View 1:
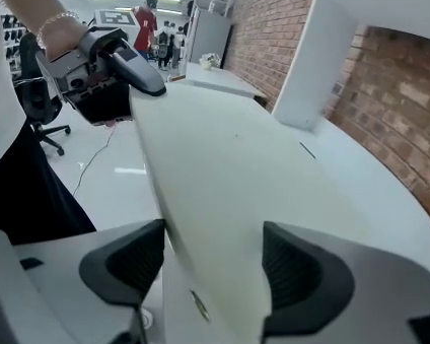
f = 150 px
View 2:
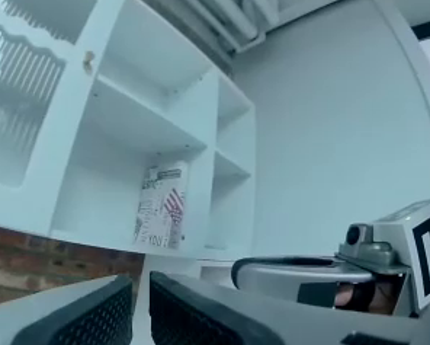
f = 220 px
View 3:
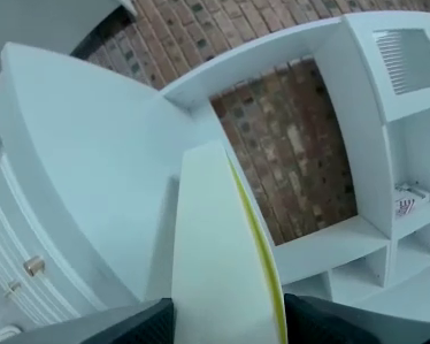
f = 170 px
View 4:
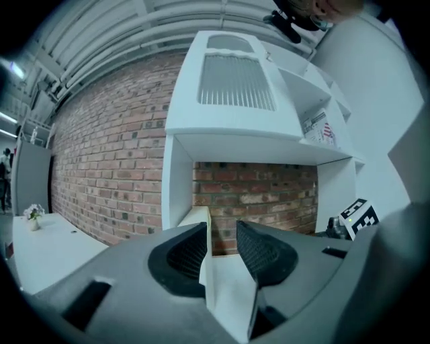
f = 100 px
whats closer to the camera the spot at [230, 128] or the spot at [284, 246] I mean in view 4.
The spot at [284, 246]
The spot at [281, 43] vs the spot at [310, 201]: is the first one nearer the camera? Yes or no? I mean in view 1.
No
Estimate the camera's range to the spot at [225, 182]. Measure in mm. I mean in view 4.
Around 486 mm
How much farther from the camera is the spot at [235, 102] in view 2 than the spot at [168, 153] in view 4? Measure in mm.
765 mm
